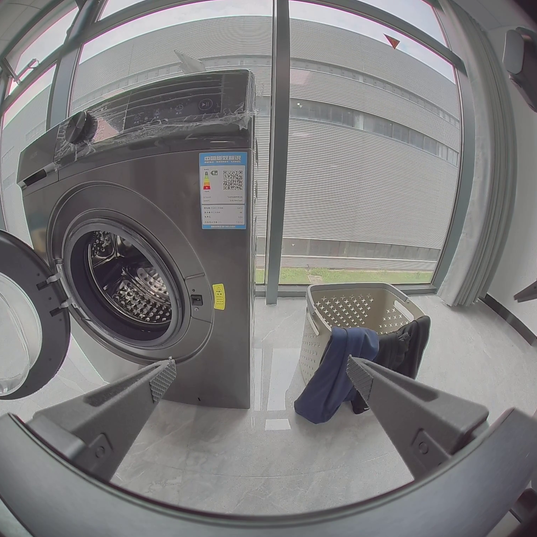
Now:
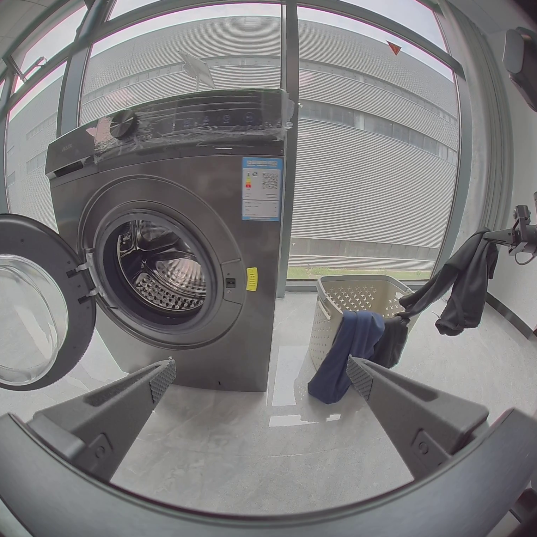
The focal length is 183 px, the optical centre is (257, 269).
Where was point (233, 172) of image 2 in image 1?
[189, 172]
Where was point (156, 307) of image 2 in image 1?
[131, 320]
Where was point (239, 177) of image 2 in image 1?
[196, 178]
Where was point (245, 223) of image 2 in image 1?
[206, 233]
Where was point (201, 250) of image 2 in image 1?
[161, 264]
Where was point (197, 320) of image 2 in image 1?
[167, 337]
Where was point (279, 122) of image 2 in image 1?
[242, 106]
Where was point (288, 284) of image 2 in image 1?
[281, 290]
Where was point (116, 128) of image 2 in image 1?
[71, 132]
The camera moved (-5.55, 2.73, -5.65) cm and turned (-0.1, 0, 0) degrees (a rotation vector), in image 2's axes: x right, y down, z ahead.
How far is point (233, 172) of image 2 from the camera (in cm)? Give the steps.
Same point in image 1: (189, 172)
Lens distortion: too large to triangulate
Depth ≈ 28.7 cm
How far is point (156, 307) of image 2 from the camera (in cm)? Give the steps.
Same point in image 1: (131, 320)
Lens distortion: too large to triangulate
Depth ≈ 50.7 cm
